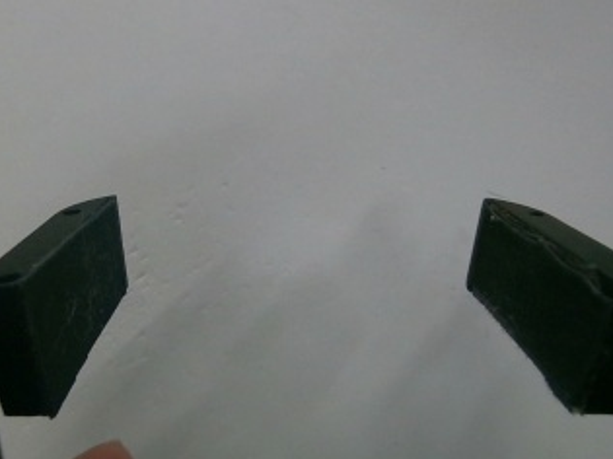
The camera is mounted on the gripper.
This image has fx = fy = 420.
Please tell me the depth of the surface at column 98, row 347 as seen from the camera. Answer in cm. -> Its depth is about 12.2 cm.
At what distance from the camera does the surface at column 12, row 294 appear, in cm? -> Around 6.1 cm.
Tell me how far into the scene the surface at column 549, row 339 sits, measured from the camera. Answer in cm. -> The depth is 8.2 cm.
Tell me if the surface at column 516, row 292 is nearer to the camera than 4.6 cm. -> Nope.
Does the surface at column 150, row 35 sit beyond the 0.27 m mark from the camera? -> Nope.
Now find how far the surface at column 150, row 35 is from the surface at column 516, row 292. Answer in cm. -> Roughly 16.2 cm in a straight line.
